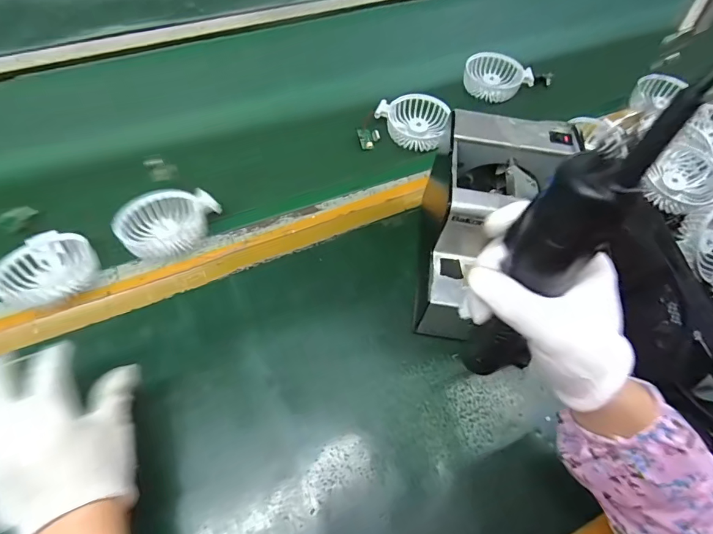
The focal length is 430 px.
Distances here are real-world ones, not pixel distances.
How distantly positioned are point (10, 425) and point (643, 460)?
1.382ft

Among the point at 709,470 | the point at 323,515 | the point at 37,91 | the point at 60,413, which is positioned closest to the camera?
the point at 709,470

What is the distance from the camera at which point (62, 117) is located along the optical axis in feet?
2.11

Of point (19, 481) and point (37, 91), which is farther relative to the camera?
point (37, 91)

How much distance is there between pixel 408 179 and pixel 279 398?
0.32m

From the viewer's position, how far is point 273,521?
35.9cm

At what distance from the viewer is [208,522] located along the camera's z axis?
0.36m

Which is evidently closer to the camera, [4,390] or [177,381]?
[4,390]

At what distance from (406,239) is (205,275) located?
0.23 metres

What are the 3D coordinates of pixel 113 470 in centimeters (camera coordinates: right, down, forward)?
(-17.3, 14.5, 30.5)

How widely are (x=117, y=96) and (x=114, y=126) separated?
0.05 meters

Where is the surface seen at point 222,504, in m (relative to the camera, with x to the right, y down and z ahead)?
(-0.114, 0.203, 0.366)

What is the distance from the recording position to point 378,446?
392 millimetres

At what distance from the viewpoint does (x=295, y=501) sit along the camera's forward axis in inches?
14.47

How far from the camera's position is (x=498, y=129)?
0.40 meters

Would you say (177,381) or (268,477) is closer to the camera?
(268,477)

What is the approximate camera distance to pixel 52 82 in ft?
2.10

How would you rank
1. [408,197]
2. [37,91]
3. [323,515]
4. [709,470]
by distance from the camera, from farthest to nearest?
[37,91] > [408,197] > [323,515] > [709,470]

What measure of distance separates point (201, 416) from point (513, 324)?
0.988 ft

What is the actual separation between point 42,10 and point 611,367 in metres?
0.91

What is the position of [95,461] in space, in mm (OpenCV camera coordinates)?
(-183, 136, 299)

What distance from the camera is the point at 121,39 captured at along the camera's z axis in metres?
0.68

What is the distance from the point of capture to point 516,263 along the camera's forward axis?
249mm
